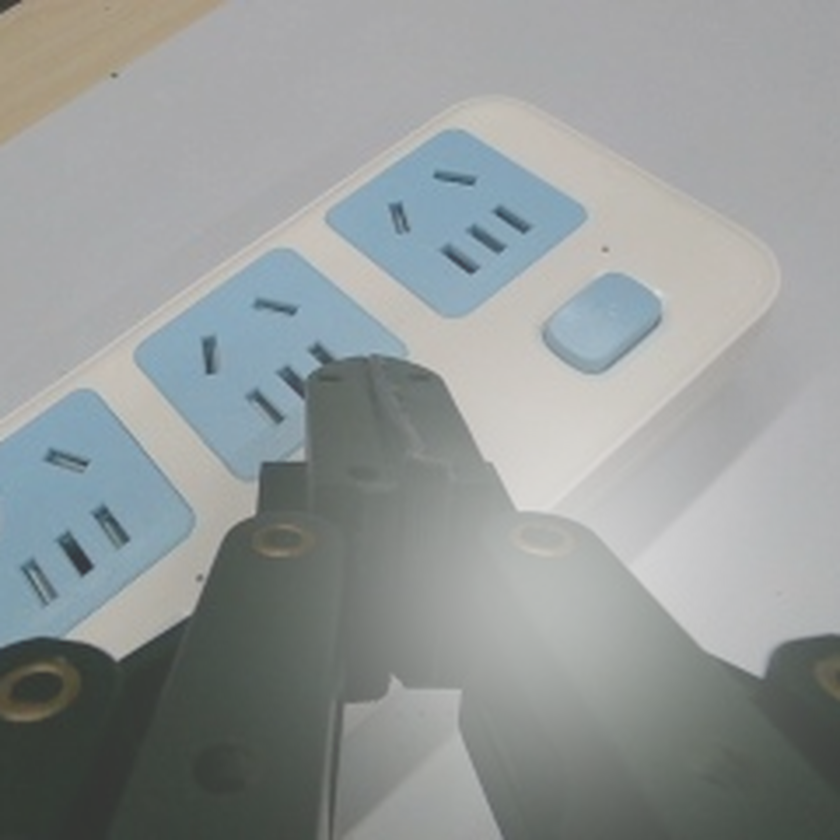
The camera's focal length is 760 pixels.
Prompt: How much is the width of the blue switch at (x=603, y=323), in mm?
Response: 12 mm

